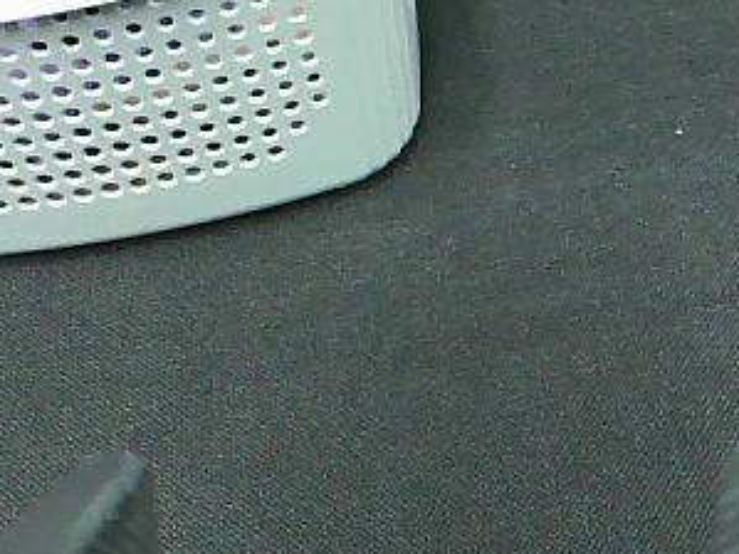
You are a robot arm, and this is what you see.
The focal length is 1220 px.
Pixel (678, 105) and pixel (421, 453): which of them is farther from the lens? pixel (678, 105)
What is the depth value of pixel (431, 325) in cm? 43.2
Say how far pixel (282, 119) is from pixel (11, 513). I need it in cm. 16.0
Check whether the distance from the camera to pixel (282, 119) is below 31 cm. no
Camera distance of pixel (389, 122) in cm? 45.8
